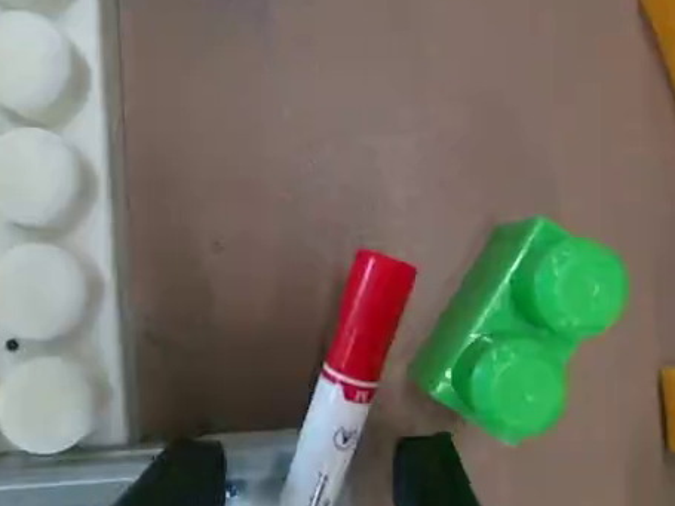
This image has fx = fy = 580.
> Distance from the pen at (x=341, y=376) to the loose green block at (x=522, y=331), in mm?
53
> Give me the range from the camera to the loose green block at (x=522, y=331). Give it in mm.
158
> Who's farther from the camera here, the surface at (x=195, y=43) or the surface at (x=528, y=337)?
surface at (x=195, y=43)
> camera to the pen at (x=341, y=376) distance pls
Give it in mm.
146
